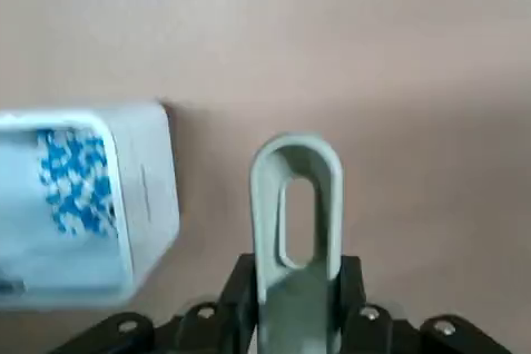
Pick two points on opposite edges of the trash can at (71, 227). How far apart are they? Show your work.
True size ≈ 15.2 cm
Edges: (68, 109), (74, 308)
Apparent size = sqrt((74 - 68)^2 + (308 - 109)^2) = 199 px
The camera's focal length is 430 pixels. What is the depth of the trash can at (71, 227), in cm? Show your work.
Distance = focal length * true size / apparent size = 430 * 15.2 / 199 = 32.8 cm
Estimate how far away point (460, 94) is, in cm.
41.0
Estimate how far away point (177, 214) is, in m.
0.425
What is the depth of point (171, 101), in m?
0.419
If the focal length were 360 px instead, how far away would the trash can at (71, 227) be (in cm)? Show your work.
Distance = focal length * true size / apparent size = 360 * 15.2 / 199 = 27.5 cm
